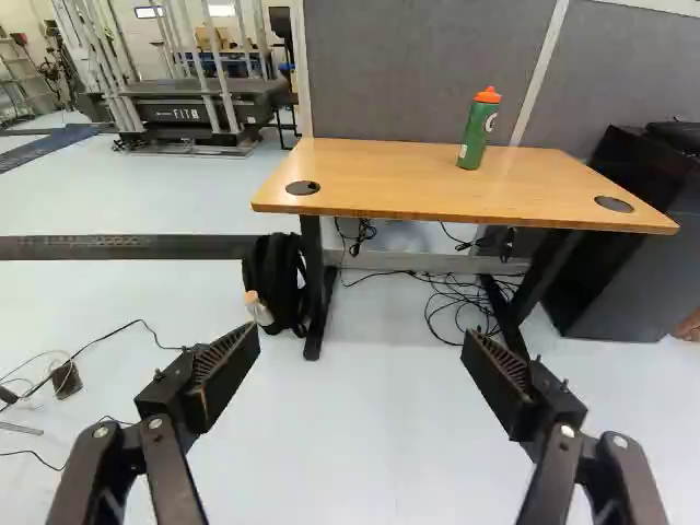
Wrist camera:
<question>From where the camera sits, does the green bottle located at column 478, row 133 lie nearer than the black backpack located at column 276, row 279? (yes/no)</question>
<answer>yes</answer>
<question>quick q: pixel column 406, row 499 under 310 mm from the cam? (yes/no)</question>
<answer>no</answer>
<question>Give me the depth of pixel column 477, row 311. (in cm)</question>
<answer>The depth is 124.1 cm.</answer>
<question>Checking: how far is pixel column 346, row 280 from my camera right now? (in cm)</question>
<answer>Looks like 140.0 cm.</answer>
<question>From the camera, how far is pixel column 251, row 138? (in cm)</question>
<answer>It's about 302.0 cm away.</answer>
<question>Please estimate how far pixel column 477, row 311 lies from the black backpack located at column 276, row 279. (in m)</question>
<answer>Straight line: 0.926 m.</answer>
